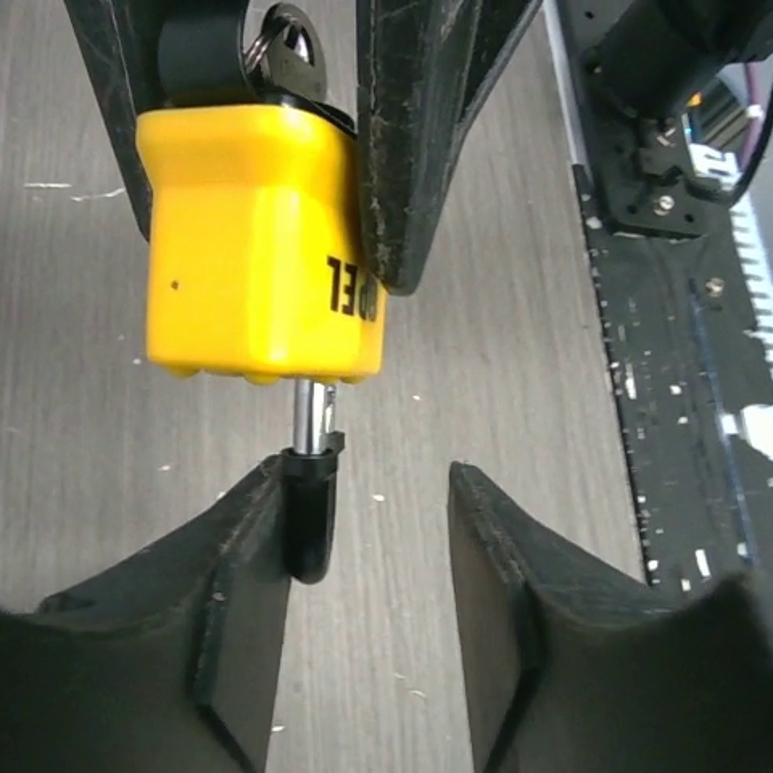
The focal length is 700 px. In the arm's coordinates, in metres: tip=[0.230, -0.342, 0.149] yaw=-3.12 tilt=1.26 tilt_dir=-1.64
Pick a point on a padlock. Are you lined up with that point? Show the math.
Padlock: pixel (255, 242)
Where the gripper would land, going straight down: (270, 559)
Offset right in the picture ≈ -0.033 m
Offset up in the picture ≈ 0.013 m
Picture right, in the arm's axes = (cos(yaw), sin(yaw)) = (cos(-3.12), sin(-3.12)) = (-1.000, -0.022)
Picture up, in the arm's axes = (-sin(yaw), cos(yaw)) = (0.022, -1.000)
Move = offset right * picture right + offset up * picture up = -0.033 * (-1.000, -0.022) + 0.013 * (0.022, -1.000) = (0.033, -0.012) m
Goal = tip + move = (0.230, -0.342) + (0.033, -0.012) = (0.263, -0.354) m
Length of the move = sqrt(0.033^2 + (-0.012)^2) = 0.035 m
Lined up (within 0.02 m)? 0.035 >= 0.02, so no
